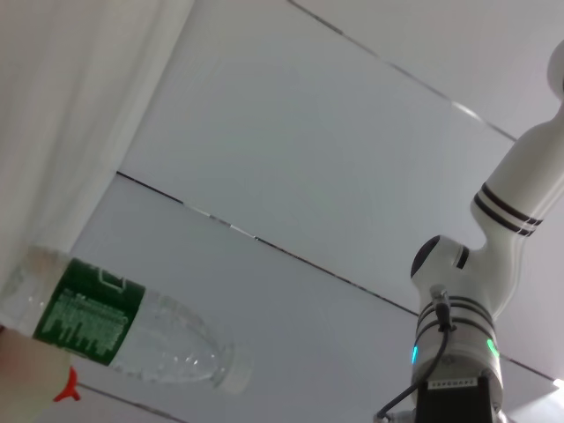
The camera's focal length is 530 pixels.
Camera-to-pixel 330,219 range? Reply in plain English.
Along the camera's viewing axis, pixel 330,219 is 98.8 centimeters out.

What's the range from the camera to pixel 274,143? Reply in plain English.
Pixel 274,143 is at a depth of 90.8 centimeters.

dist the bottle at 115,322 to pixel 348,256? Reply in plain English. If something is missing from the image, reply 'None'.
The actual distance between the bottle at 115,322 and pixel 348,256 is close to 71.7 centimeters.

